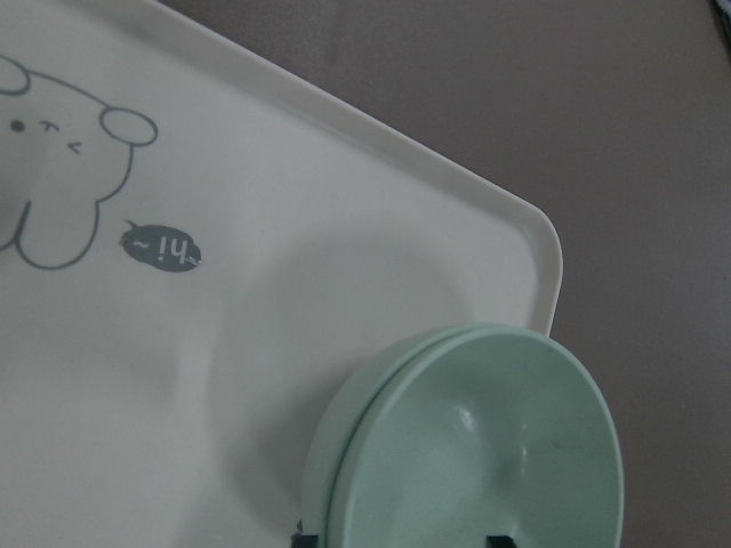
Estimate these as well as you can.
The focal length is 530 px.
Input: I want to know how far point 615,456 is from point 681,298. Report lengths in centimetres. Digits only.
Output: 21.1
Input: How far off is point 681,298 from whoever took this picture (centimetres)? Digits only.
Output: 38.0
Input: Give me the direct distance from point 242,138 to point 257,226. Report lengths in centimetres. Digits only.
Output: 3.5
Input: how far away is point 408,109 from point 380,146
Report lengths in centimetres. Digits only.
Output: 2.8
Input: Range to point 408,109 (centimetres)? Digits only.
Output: 25.4
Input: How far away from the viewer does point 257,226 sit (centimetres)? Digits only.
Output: 21.6
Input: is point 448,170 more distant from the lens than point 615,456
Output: yes
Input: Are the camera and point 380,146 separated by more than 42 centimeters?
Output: no
